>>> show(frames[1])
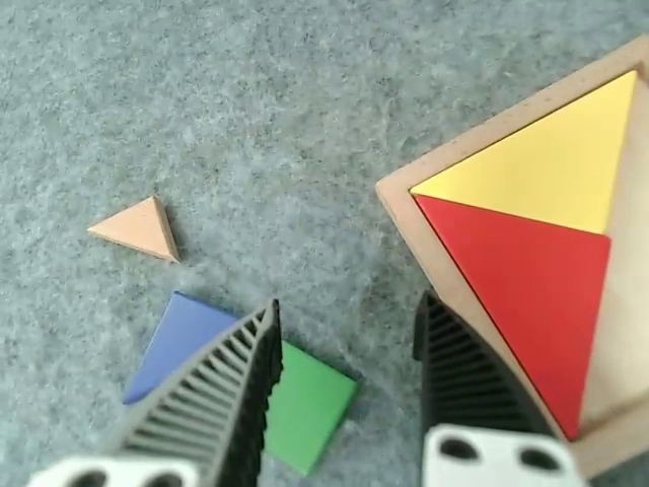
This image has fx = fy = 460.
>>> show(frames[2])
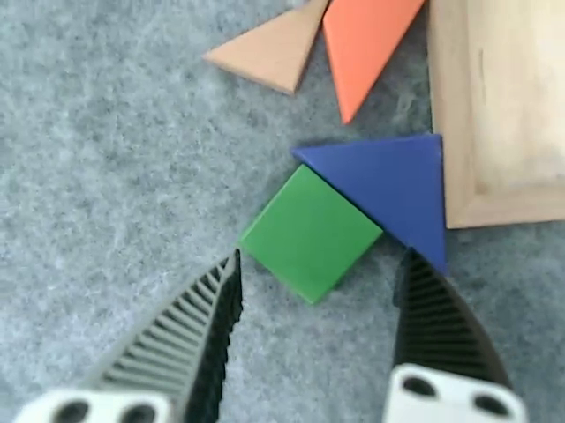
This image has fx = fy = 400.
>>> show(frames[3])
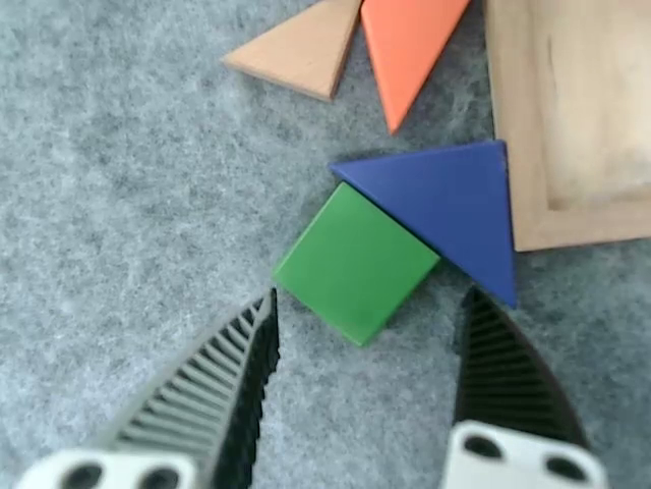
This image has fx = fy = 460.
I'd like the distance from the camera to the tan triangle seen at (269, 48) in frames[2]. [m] 0.133
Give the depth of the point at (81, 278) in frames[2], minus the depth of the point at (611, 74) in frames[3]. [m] 0.026
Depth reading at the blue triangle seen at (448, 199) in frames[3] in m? 0.129
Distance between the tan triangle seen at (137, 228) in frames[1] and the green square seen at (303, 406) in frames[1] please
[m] 0.105
